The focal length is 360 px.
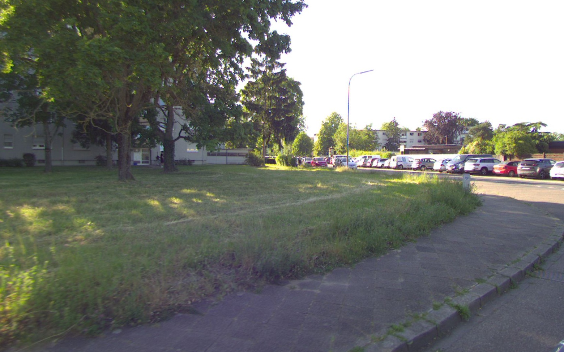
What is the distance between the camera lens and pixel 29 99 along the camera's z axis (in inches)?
951

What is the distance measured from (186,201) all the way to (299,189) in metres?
4.18

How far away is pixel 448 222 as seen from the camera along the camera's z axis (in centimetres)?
779

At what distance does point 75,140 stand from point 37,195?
33438mm

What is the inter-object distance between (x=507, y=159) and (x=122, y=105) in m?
31.8

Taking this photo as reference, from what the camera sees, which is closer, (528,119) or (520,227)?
(520,227)

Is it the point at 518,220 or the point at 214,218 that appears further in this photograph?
the point at 518,220

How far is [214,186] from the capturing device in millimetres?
12988

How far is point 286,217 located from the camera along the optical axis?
7019 millimetres

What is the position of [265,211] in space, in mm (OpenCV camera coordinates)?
(-338, 720, 7590)

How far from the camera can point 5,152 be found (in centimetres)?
3573

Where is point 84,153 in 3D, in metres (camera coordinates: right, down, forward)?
(-21.94, -2.37, 39.90)

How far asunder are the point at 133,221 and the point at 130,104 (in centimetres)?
971

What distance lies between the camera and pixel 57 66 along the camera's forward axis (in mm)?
10165

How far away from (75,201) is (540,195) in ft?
54.7

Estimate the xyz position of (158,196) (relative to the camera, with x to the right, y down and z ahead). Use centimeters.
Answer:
(-353, 56, 1028)

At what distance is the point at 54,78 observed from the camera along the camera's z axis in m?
10.1

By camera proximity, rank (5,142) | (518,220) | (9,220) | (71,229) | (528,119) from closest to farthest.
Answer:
(71,229), (9,220), (518,220), (5,142), (528,119)

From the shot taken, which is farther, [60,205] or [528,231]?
[60,205]

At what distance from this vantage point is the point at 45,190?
37.3ft

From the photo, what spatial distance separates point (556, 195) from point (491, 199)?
446 centimetres

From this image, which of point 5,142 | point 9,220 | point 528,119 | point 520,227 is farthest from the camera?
point 528,119

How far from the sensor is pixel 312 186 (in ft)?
44.2
